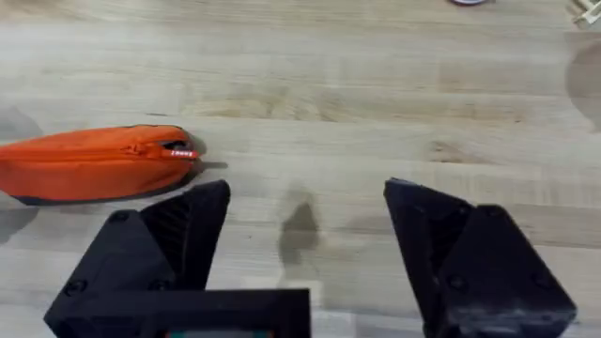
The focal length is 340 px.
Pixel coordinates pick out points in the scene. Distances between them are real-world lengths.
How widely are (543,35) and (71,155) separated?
0.575 metres

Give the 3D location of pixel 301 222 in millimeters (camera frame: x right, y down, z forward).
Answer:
(-3, 70, 408)

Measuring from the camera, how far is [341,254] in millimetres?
398

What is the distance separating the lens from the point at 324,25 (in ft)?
1.523

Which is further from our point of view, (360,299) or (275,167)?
(275,167)

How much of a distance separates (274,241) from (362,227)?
10.4 centimetres

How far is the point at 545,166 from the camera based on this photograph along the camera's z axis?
40.6 centimetres

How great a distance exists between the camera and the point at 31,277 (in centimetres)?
41.4

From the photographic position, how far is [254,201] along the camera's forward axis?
0.417m

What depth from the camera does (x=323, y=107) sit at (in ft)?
1.438

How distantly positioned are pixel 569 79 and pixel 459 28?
0.148 meters

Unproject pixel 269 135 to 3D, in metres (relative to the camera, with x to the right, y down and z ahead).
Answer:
(-0.044, -0.036, 0.435)

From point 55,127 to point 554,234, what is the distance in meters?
0.630

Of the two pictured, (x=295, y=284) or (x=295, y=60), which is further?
(x=295, y=60)

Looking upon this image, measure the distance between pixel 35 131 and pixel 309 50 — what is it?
380 millimetres

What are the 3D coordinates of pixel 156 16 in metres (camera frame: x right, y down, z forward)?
(-0.209, -0.208, 0.483)

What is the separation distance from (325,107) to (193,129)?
171 mm

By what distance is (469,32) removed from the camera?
45.0cm

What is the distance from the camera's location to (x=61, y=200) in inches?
17.01

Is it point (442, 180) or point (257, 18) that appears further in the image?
point (257, 18)

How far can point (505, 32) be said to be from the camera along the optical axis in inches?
17.58
